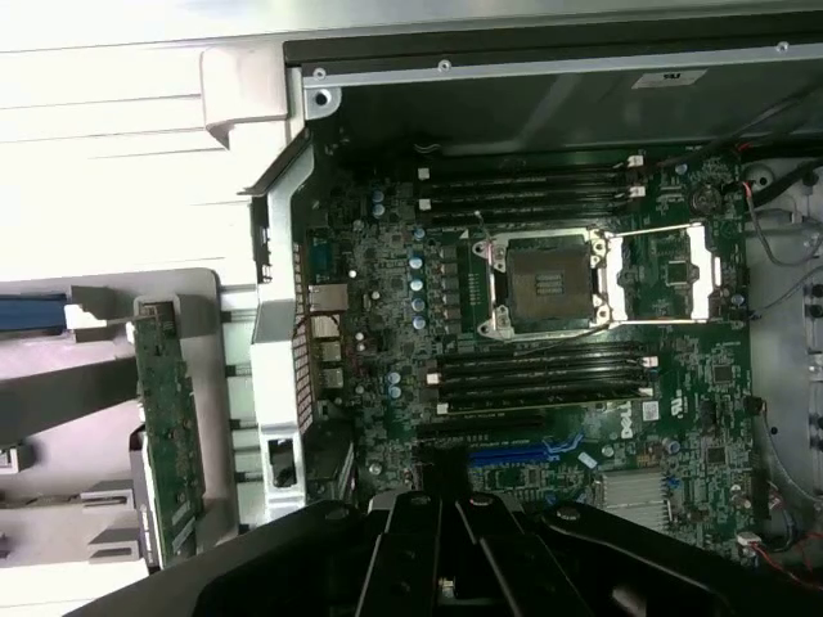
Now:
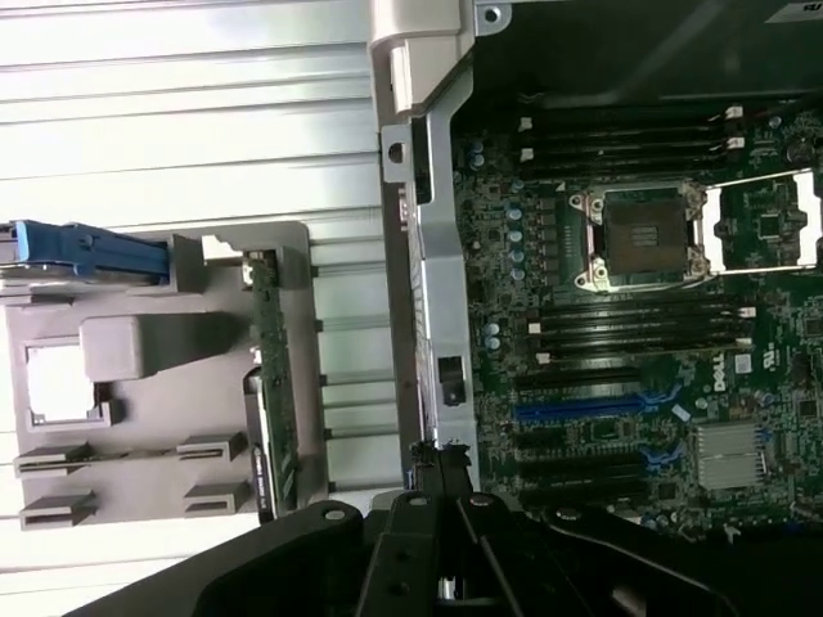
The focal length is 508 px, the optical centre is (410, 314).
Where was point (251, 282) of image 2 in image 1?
[134, 341]
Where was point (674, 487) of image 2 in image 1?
hidden
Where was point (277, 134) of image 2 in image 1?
[185, 181]
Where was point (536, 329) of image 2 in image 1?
[435, 379]
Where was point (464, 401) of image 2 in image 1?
[296, 483]
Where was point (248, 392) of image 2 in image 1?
[135, 448]
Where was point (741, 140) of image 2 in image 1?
[641, 189]
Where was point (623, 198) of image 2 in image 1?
[526, 245]
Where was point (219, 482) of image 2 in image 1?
[124, 528]
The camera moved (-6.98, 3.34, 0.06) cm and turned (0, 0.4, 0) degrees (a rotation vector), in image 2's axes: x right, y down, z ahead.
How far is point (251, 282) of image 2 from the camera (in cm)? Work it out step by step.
Same point in image 1: (134, 341)
Lens distortion: small
With the camera's turn undone = (134, 341) rotated by (0, -0.4, 0) degrees = (129, 341)
Disparity in x = 129 - 251 = -122 px
Pixels from centre = 129 - 410 = -281 px
Depth = (focal length * move right - pixels from centre * move ahead) / disparity = (508 * (-6.98) - (-281) * 0.06) / (-122) = (-3545.84 - (-16.86)) / (-122) = -3528.98 / (-122) = 28.9 cm
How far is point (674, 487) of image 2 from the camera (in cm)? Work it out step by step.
Same point in image 1: hidden, so can't triangulate
Estimated depth: about 35.9 cm
